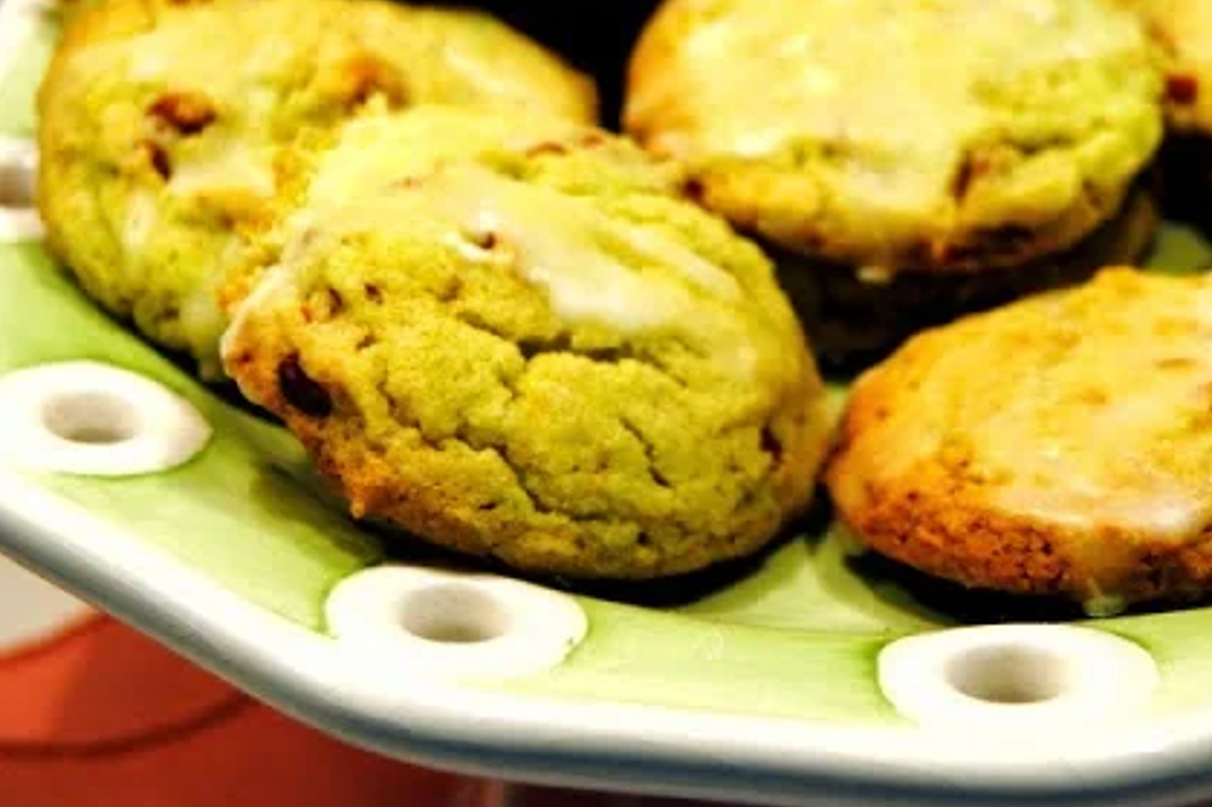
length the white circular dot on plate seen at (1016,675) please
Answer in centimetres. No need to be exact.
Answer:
Around 3 centimetres.
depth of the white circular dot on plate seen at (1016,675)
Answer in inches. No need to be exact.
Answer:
Around 13 inches.
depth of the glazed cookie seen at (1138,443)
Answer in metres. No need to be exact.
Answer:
Around 0.35 metres.
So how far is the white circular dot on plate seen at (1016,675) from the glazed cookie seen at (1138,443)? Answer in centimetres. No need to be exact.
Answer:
Around 4 centimetres.
